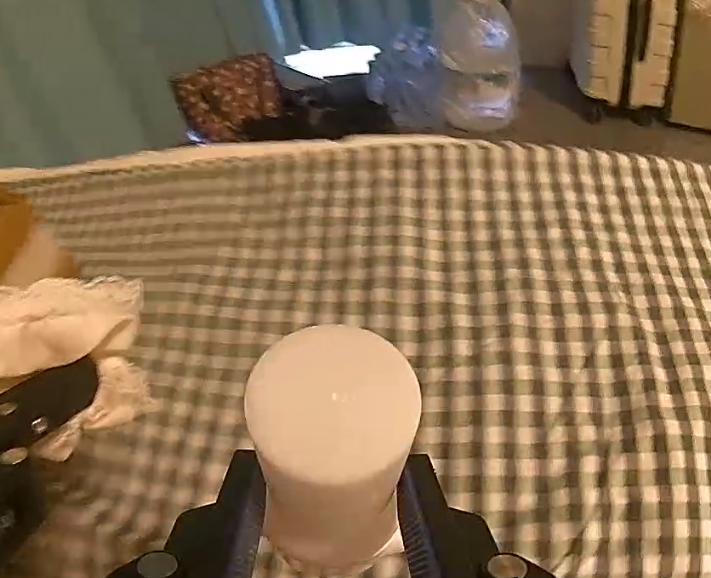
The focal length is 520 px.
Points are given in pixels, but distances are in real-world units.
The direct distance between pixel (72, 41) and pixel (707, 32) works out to 63.9 inches.
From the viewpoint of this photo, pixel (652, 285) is 12.4 inches away.
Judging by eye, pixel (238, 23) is 63.3 inches from the camera.
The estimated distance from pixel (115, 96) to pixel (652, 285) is 45.0 inches.
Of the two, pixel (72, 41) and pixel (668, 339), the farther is pixel (72, 41).
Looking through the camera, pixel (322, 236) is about 15.2 inches away.
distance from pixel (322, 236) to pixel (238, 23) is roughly 61.0 inches
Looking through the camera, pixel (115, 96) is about 41.6 inches away.
